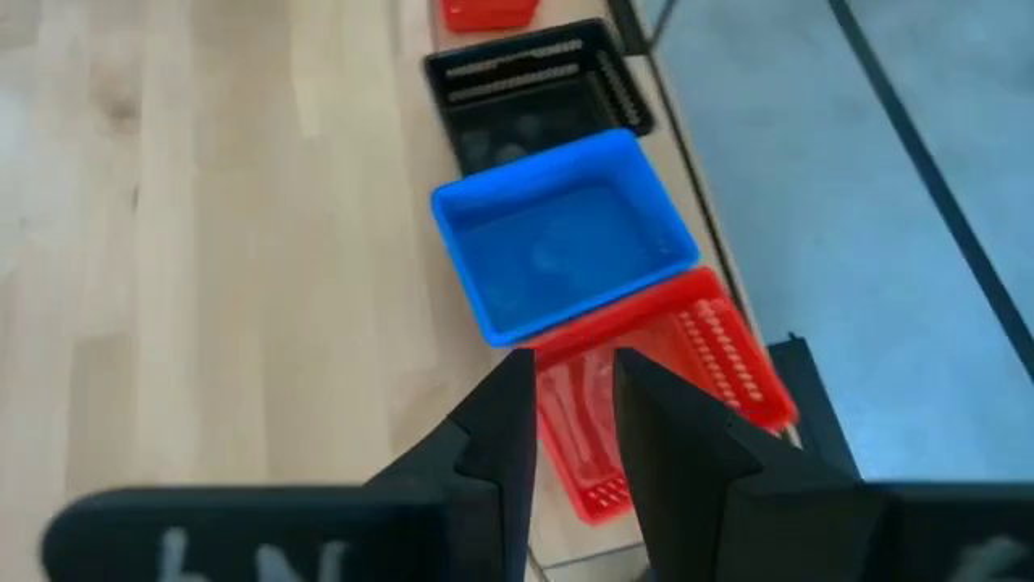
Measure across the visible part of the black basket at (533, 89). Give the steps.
True size ≈ 15.7 cm
Edge pixels: (441, 117), (628, 74)
Size in pixels = √((628 − 441)² + (117 − 74)²) = 192 px
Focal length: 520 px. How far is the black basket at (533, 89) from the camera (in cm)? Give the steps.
Depth = focal length × true size / size in pixels = 520 × 15.7 / 192 = 42.5 cm
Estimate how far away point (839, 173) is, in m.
1.418
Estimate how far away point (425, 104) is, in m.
0.496
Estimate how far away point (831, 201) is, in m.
1.383
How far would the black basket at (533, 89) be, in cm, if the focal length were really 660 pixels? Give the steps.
Depth = focal length × true size / size in pixels = 660 × 15.7 / 192 = 54.0 cm
